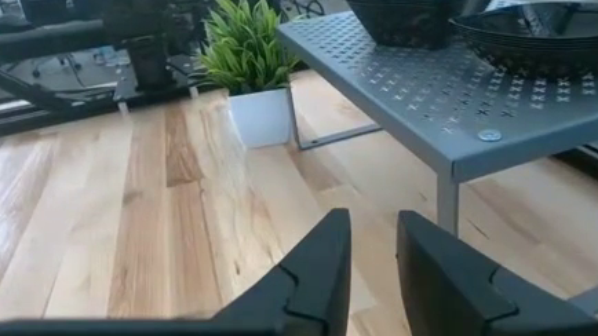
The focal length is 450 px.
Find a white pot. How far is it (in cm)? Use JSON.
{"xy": [258, 109], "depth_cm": 48.7}
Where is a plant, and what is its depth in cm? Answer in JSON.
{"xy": [250, 64], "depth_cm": 47.4}
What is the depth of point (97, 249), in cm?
37.9
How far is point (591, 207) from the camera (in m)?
0.349
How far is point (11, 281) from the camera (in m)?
0.355
